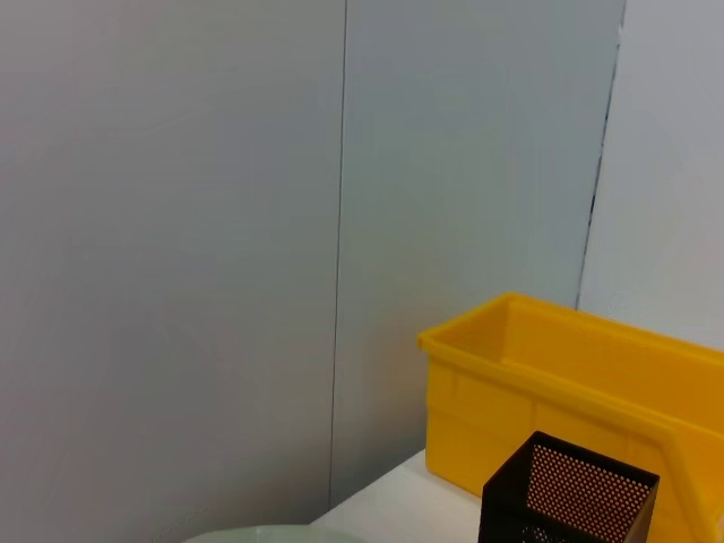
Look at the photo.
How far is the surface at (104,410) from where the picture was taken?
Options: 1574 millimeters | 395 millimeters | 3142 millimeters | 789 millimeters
395 millimeters
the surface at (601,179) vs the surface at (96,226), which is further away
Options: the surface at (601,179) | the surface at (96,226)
the surface at (601,179)
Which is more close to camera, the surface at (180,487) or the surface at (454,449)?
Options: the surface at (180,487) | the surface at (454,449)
the surface at (180,487)
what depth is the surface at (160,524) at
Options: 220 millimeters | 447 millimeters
447 millimeters
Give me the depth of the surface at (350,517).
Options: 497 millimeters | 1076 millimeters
497 millimeters
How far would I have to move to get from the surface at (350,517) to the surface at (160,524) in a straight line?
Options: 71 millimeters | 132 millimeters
132 millimeters
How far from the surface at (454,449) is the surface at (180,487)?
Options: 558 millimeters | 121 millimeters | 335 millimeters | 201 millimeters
201 millimeters
